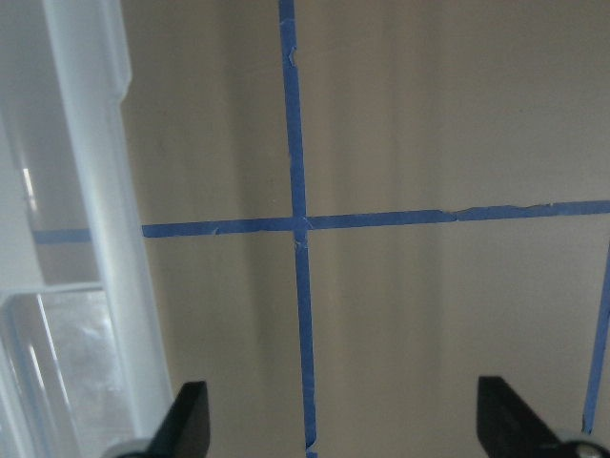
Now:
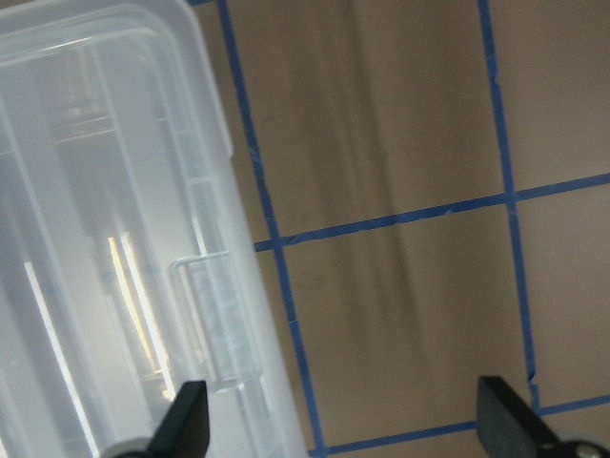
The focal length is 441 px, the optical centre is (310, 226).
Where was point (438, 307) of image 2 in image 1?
[196, 349]
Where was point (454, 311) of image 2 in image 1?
[216, 356]
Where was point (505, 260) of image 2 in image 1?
[287, 302]
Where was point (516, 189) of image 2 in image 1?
[307, 213]
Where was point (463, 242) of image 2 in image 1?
[233, 273]
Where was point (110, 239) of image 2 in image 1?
out of view
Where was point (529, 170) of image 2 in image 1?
[328, 191]
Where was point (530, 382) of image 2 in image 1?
[308, 449]
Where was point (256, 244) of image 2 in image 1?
out of view
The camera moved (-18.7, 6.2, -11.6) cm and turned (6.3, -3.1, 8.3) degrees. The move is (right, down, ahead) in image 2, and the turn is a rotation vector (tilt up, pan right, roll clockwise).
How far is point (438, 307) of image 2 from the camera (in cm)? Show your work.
Match in image 1: (196, 349)
Lens distortion: small
Without the rotation = (196, 349) rotated by (-6.3, 3.1, -8.3) degrees = (240, 415)
Parallax in x = 240 - 438 = -198 px
Pixels from centre = 240 - 310 = -70 px
Depth = (focal length * move right - pixels from centre * move ahead) / parallax = (441 * (-18.7) - (-70) * (-11.6)) / (-198) = (-8246.7 - 812) / (-198) = -9058.7 / (-198) = 45.8 cm
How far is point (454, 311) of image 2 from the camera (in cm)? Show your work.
Match in image 1: (216, 356)
Lens distortion: small
Without the rotation = (216, 356) rotated by (-6.3, 3.1, -8.3) degrees = (261, 420)
Parallax in x = 261 - 454 = -193 px
Pixels from centre = 261 - 310 = -49 px
Depth = (focal length * move right - pixels from centre * move ahead) / parallax = (441 * (-18.7) - (-49) * (-11.6)) / (-193) = (-8246.7 - 568.4) / (-193) = -8815.1 / (-193) = 45.7 cm
